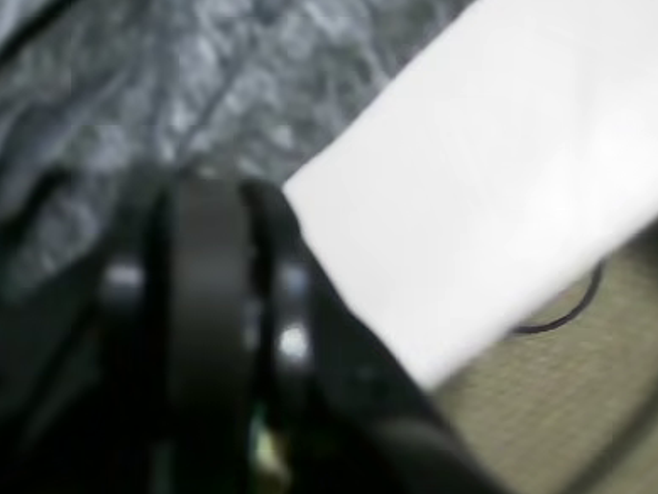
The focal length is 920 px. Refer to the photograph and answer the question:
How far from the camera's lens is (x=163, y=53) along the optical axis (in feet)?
0.423

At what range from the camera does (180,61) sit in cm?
12.9

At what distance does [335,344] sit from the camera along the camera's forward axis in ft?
0.301

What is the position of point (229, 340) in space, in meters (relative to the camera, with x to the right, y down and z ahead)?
(-0.010, 0.010, 0.092)

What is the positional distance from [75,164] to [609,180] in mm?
80

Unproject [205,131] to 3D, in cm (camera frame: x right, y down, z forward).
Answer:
(-1.8, -1.6, 12.8)

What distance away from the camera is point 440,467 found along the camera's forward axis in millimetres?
76

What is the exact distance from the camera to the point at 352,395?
8.5 centimetres

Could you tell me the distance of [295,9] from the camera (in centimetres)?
13.1

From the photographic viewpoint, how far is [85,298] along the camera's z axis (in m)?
0.096

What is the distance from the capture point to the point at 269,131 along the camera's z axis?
0.429 ft

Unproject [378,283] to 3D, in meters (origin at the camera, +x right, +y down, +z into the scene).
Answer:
(0.007, 0.006, 0.147)

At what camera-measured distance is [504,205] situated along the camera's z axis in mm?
147
